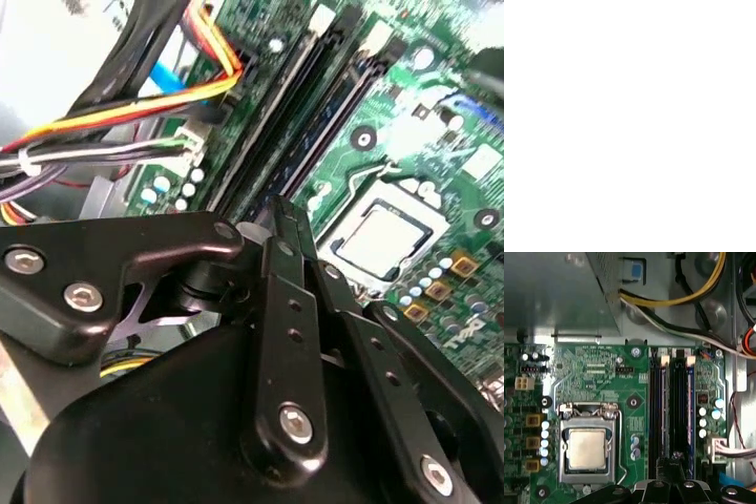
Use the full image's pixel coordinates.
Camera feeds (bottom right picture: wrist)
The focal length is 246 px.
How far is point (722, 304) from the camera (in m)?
0.23
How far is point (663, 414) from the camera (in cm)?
20.7
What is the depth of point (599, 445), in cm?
20.1
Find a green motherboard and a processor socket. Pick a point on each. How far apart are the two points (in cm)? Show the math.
Green motherboard: at (598, 375), depth ≈ 21.0 cm
Processor socket: at (587, 448), depth ≈ 20.0 cm
Offset in the image plane ≈ 6.0 cm
Depth offset = 21.0 - 20.0 = 1.0 cm
Total distance = √(offset in the image plane² + depth offset²) = √(6.0² + 1.0²) = 6.1 cm
